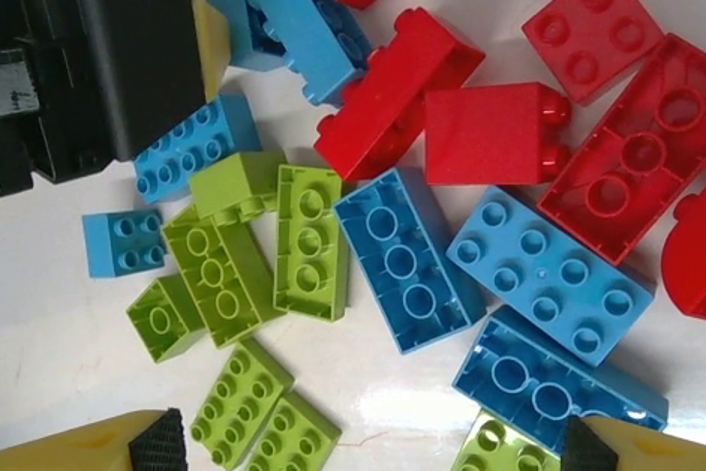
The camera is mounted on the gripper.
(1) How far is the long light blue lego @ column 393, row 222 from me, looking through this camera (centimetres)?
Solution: 23 centimetres.
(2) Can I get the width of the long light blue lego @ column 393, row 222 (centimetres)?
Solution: 3 centimetres.
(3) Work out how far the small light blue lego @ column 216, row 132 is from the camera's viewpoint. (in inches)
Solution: 10 inches.
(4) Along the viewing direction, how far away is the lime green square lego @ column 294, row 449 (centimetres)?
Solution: 27 centimetres.
